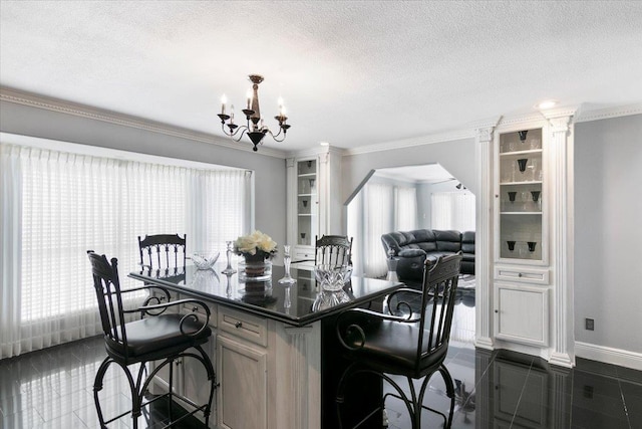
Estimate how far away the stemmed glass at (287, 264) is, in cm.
248.6
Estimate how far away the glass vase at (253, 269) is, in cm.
248.8
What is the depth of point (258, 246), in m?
2.455
